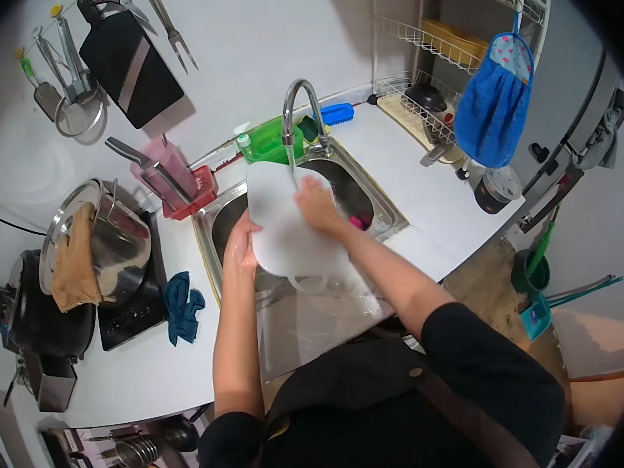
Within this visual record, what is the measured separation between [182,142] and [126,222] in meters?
0.277

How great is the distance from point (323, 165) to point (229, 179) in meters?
0.275

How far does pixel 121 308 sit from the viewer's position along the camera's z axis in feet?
1.482

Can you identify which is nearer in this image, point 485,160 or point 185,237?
point 485,160

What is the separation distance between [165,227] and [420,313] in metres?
0.690

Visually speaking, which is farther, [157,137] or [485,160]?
[157,137]

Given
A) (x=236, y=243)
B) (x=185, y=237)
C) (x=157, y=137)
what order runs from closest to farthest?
1. (x=236, y=243)
2. (x=157, y=137)
3. (x=185, y=237)

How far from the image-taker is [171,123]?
476 mm

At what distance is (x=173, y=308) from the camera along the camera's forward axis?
18.44 inches

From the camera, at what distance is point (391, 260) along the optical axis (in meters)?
0.364

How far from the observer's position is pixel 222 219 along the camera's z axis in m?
0.611

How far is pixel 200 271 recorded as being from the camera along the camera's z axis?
1.779 feet

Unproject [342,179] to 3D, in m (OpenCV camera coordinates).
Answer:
(0.089, -0.160, 0.682)

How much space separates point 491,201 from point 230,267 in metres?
0.622

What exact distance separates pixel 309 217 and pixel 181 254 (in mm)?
368

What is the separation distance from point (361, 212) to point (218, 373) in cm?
57.3

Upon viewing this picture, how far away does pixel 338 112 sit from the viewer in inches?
26.69

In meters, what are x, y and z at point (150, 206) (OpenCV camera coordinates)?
(-0.496, -0.094, 0.613)

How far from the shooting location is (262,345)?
1.476 feet

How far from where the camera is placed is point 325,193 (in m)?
0.536

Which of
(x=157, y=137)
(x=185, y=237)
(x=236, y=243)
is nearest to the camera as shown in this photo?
(x=236, y=243)

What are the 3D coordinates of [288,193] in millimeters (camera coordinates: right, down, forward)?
(-49, -85, 495)
